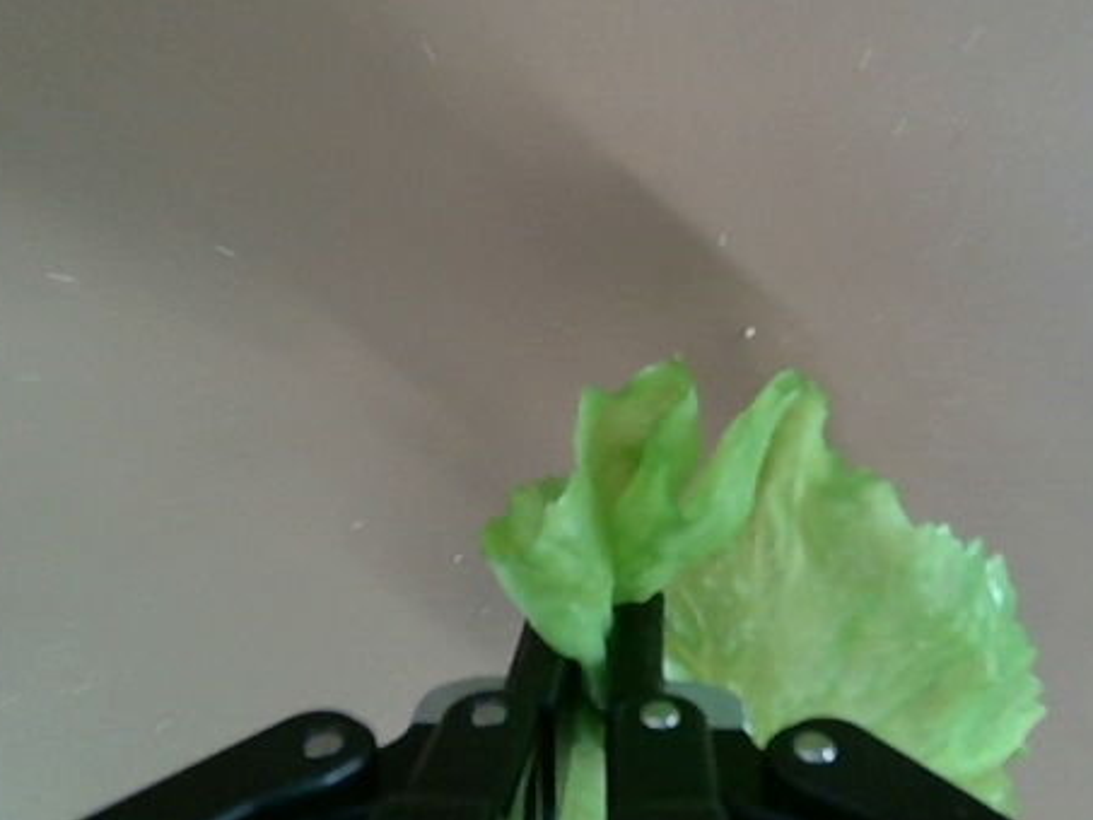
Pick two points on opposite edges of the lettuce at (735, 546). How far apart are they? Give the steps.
True size ≈ 8.8 cm
Edge pixels: (521, 487), (1019, 625)
Size in the image = sqrt((1019 - 521)^2 + (625 - 487)^2) = 517 px
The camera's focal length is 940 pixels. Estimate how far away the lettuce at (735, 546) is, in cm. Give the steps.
Distance from the camera = focal length * true size / size in the image = 940 * 8.8 / 517 = 16.0 cm
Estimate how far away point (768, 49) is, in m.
0.176
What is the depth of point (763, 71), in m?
0.178
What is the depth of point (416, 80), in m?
0.186
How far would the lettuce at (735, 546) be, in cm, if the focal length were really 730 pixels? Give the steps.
Distance from the camera = focal length * true size / size in the image = 730 * 8.8 / 517 = 12.4 cm
